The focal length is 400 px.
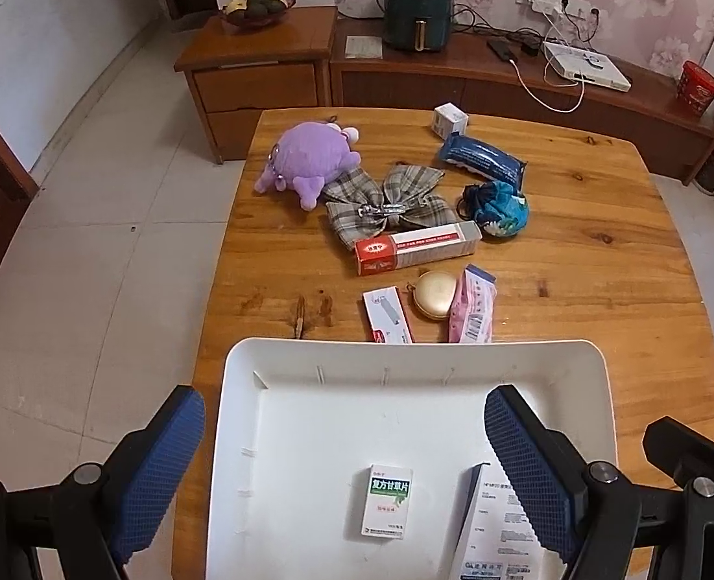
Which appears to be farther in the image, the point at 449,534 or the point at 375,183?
the point at 375,183

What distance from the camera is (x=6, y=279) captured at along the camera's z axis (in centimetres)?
116.5

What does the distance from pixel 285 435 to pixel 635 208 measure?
0.53 meters

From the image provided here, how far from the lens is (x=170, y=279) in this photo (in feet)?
3.65

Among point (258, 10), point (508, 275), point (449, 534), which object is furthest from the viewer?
point (258, 10)

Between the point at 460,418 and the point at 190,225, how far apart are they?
3.721 ft

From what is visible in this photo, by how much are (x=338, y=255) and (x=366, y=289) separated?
0.05m

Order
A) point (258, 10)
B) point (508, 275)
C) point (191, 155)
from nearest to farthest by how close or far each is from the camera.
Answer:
point (508, 275), point (258, 10), point (191, 155)

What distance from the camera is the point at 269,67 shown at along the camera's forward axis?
0.98 meters

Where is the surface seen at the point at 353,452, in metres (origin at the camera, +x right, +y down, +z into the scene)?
(-0.002, 0.140, 0.323)

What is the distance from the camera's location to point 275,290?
400 mm

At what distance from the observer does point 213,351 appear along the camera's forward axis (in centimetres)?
36.7

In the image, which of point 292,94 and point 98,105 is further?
point 98,105

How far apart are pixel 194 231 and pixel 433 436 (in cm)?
109.8

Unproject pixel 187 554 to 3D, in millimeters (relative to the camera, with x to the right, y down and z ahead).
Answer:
(-150, 242, 279)

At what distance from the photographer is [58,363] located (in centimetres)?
98.4

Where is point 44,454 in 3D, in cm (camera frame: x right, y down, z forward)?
(-92.2, 50.0, 83.7)

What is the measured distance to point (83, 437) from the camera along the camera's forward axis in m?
0.87

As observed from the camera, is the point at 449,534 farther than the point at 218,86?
No

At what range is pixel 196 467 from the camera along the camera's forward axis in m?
0.32

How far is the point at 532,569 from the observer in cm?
25.3

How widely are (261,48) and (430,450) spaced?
1.11 meters

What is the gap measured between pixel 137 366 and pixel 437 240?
94.5 centimetres
